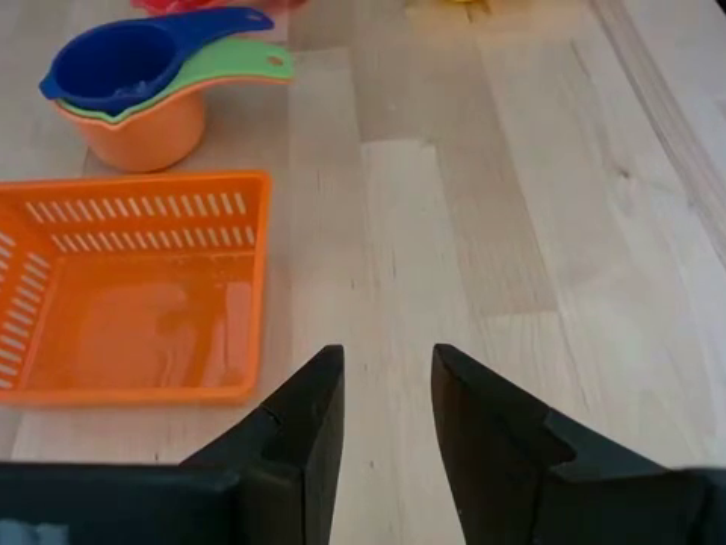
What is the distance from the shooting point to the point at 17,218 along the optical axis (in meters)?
0.252

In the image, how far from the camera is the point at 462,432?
0.085m

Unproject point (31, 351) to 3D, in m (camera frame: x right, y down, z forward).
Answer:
(-0.179, 0.043, 0.253)

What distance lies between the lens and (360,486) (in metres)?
0.222

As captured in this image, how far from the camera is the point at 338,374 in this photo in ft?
0.292

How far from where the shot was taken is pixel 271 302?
27.0 cm

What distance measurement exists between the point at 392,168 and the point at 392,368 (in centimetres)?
13.1

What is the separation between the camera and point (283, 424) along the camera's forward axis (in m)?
0.068

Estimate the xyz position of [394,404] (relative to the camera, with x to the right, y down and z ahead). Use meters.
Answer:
(0.015, 0.065, 0.240)

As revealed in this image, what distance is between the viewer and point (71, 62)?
284 mm

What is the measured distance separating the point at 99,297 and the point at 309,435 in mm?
250

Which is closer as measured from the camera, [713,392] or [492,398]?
[492,398]

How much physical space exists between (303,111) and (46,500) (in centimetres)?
33.3

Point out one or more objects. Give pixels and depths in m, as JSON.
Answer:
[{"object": "green cup", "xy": [248, 64], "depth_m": 0.291}]

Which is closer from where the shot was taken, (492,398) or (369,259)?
(492,398)

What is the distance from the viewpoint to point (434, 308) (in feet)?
0.870

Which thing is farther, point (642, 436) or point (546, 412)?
point (642, 436)

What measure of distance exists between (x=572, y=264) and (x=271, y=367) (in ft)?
0.570
